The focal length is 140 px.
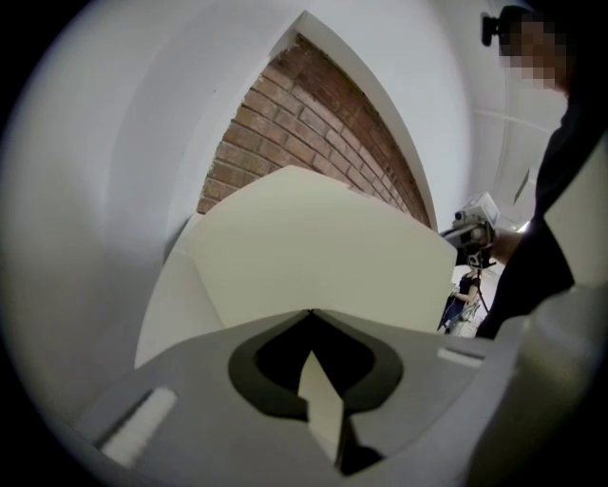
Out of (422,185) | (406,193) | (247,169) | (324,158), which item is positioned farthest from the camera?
(406,193)

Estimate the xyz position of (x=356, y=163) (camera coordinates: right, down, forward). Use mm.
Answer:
(228, -357, 578)

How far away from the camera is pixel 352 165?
0.576 metres

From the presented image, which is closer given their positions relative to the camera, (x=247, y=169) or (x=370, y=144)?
(x=247, y=169)

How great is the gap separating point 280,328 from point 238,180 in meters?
0.457

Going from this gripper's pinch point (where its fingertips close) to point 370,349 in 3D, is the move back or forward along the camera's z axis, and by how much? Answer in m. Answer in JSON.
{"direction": "back", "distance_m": 0.060}

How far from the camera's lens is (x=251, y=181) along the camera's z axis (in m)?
0.426

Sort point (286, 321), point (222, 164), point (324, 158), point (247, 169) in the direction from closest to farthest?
point (286, 321), point (222, 164), point (247, 169), point (324, 158)

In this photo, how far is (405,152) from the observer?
594mm

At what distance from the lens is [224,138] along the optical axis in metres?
0.328

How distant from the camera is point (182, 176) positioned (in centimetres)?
21.2

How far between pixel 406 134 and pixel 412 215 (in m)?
0.835

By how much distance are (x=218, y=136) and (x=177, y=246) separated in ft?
1.016

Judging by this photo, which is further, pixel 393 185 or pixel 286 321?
pixel 393 185

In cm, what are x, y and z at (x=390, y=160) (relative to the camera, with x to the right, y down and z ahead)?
(47.1, -45.5, 66.3)

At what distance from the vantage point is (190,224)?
0.316 meters

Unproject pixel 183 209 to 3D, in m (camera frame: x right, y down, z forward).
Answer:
(-0.303, -0.080, 0.286)

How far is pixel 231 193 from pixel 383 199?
802mm

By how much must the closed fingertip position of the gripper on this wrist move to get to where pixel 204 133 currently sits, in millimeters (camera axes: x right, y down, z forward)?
(-217, -277, 105)

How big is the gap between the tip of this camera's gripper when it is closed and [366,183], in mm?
716

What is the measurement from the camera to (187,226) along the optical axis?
300 millimetres

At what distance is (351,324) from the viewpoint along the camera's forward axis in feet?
0.262

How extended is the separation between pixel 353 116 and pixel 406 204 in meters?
0.785

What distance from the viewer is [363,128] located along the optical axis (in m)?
0.505

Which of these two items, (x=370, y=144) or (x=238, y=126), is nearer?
(x=238, y=126)

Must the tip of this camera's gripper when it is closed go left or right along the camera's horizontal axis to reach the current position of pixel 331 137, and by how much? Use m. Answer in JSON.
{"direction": "right", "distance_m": 0.087}

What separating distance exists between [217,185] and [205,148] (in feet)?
0.432
